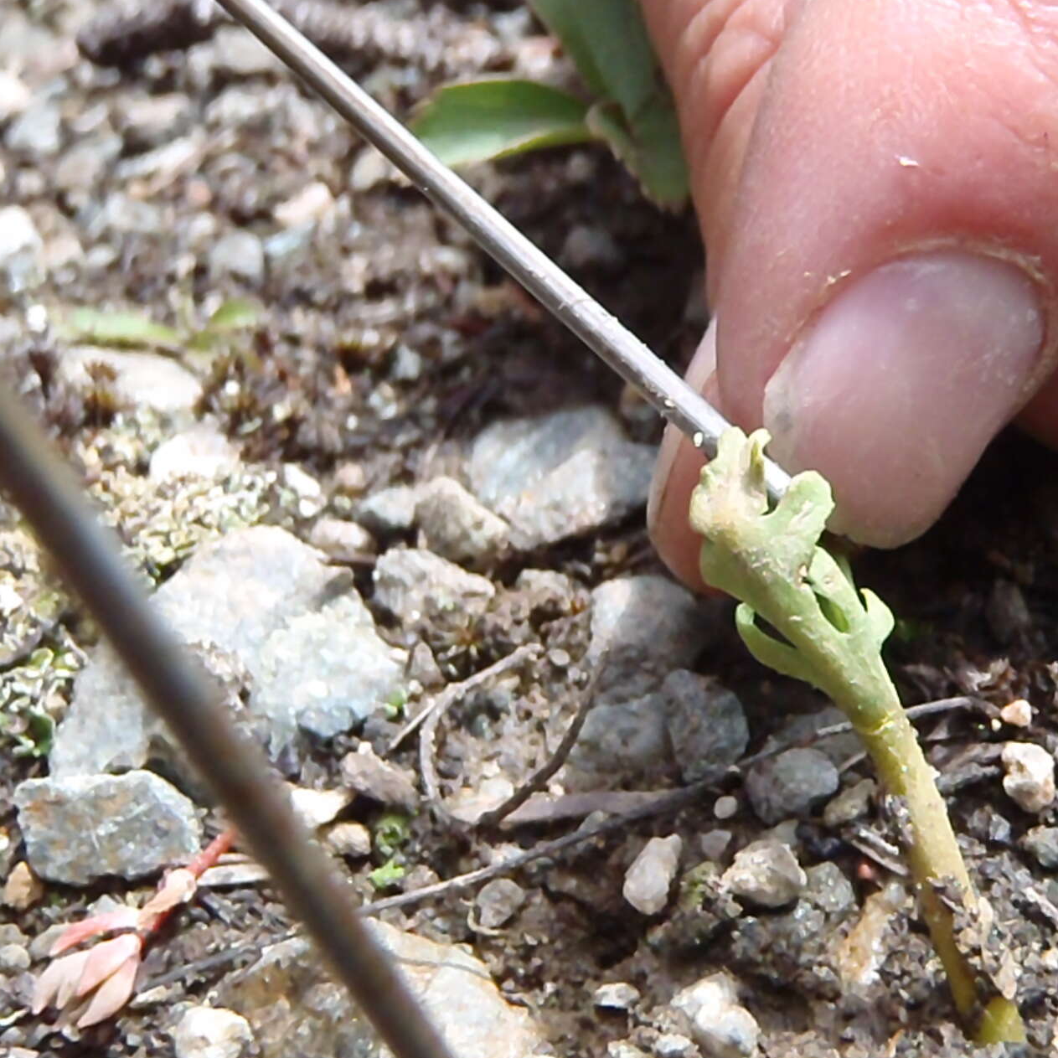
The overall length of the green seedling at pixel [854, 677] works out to 3.3 cm.
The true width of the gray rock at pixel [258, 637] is 1.3 cm.
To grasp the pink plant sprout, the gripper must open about 0.4 cm.
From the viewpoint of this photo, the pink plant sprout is 11.0 cm away.
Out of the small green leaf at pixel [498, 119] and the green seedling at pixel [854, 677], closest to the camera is the green seedling.
